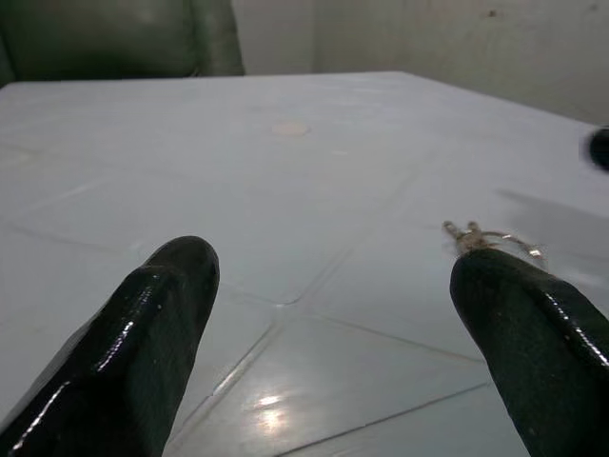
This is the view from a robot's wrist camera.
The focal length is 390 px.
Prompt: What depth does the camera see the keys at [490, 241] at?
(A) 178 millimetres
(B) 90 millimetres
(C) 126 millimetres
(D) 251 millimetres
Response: D

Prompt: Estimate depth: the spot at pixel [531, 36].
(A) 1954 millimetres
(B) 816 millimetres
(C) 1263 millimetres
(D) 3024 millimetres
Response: B

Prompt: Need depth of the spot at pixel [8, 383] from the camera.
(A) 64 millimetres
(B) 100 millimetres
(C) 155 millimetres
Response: C

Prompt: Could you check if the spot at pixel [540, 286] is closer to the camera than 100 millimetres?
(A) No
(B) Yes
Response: B

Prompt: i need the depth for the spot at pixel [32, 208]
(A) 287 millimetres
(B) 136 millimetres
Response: A

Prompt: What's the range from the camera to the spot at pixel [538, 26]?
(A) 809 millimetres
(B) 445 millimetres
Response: A

